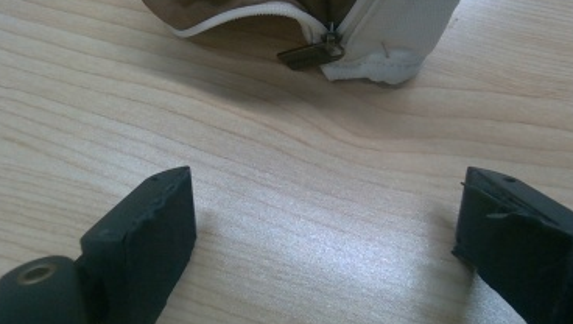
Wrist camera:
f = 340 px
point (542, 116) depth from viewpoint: 0.122 m.
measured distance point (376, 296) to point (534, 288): 0.041 m.
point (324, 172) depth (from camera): 0.114 m.
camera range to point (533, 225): 0.063 m.
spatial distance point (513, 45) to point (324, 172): 0.101 m.
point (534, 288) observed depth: 0.064 m.
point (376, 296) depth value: 0.095 m.
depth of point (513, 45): 0.139 m.
